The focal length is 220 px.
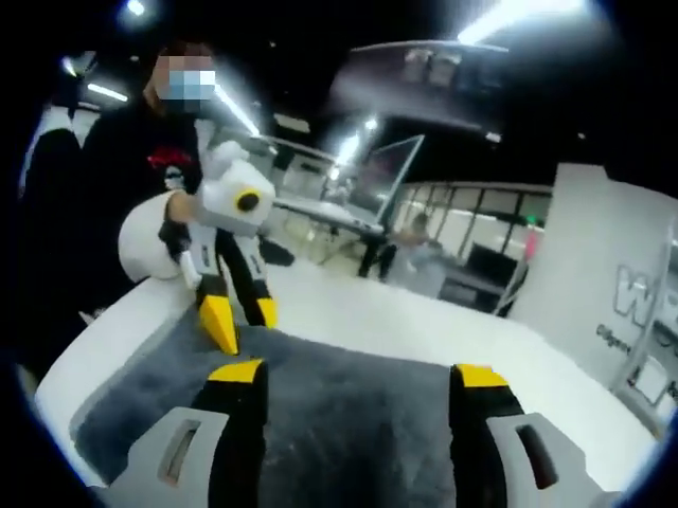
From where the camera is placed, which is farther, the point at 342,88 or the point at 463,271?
the point at 463,271

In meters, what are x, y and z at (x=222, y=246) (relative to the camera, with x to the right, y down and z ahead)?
(-0.141, -0.019, 0.214)

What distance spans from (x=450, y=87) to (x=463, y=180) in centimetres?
451.0

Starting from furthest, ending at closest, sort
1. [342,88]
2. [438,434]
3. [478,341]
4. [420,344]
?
[342,88] → [478,341] → [420,344] → [438,434]

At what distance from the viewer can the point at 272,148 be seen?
393.1cm

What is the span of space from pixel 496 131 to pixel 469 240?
4076 mm

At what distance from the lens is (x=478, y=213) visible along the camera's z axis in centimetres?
385.2

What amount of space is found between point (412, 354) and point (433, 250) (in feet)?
7.14

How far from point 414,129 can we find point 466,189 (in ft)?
14.95

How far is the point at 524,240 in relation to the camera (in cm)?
278.1

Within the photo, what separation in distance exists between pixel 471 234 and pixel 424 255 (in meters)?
2.29

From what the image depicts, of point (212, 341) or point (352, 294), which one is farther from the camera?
point (352, 294)

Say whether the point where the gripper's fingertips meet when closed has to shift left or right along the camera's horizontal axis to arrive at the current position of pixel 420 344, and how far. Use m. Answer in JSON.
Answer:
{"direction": "right", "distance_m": 0.092}

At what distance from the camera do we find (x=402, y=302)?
0.50 m

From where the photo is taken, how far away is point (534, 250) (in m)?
1.98

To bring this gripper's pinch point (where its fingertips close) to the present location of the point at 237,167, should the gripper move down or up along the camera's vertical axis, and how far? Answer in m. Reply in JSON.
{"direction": "up", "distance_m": 0.147}

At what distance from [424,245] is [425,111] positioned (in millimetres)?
2011

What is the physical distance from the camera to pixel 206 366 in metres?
0.13

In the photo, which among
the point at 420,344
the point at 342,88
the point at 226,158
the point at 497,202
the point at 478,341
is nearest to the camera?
the point at 226,158

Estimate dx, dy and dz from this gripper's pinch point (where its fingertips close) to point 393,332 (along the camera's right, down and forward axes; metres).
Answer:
(0.050, 0.051, 0.204)

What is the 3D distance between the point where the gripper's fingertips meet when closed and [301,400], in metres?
0.07

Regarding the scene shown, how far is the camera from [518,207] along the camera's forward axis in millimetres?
2987

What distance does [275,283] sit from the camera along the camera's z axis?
0.35 m

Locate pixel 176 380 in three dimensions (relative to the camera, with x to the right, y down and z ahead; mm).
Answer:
(-121, 80, 102)

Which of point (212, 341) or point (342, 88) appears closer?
point (212, 341)

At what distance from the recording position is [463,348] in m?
0.35

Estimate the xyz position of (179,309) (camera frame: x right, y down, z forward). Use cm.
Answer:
(-18.6, 4.9, 18.4)
